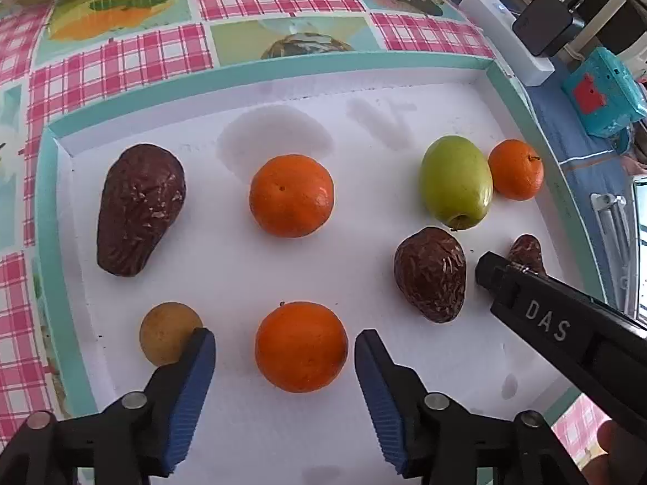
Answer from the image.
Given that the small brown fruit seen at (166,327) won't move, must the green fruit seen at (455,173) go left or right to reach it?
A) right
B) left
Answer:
B
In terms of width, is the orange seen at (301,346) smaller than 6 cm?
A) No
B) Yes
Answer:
B
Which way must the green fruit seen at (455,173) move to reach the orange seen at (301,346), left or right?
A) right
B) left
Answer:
B
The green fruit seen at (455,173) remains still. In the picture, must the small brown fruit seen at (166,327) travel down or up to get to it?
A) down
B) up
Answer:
B
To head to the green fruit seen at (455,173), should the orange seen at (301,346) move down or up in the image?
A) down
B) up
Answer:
B
